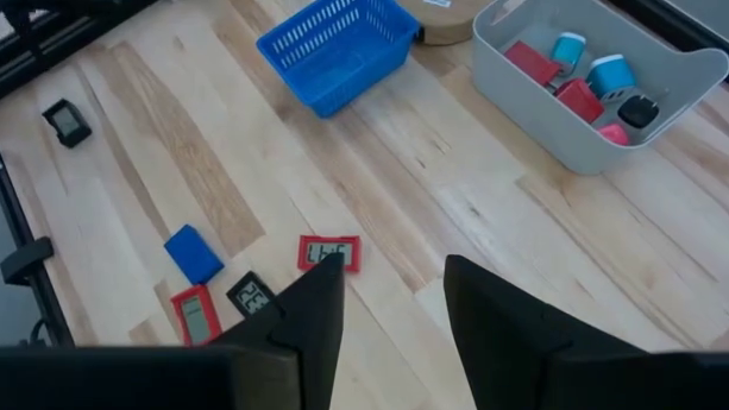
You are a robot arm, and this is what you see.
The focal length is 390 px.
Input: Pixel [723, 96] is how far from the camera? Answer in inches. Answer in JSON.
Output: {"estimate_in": 16.0}
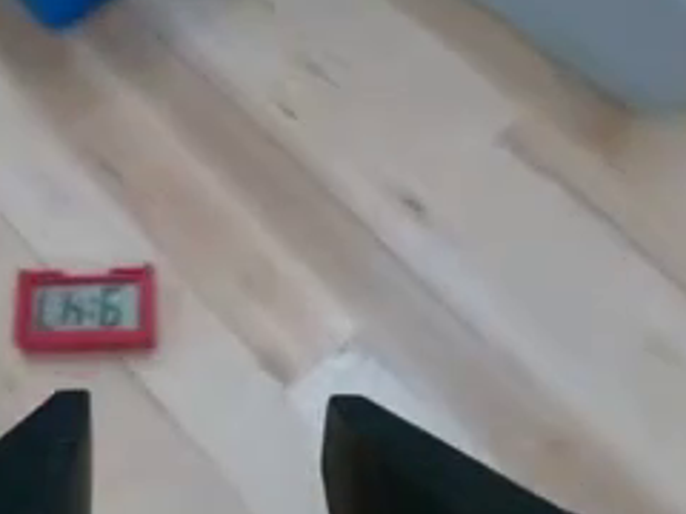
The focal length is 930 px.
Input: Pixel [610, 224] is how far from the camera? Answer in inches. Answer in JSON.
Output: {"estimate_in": 17.4}
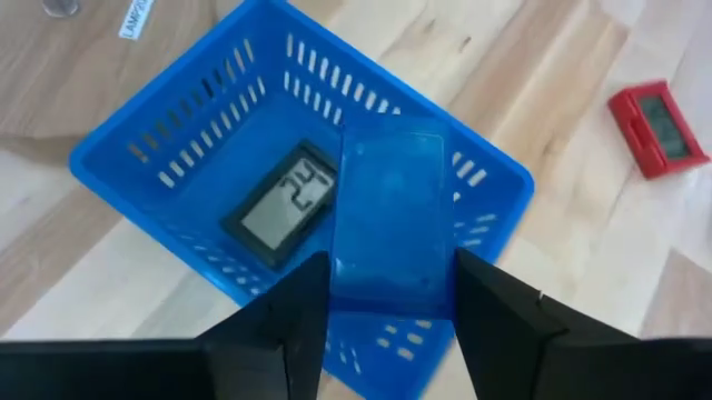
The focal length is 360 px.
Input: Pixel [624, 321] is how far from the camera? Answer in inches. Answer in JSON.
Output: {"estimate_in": 8.1}
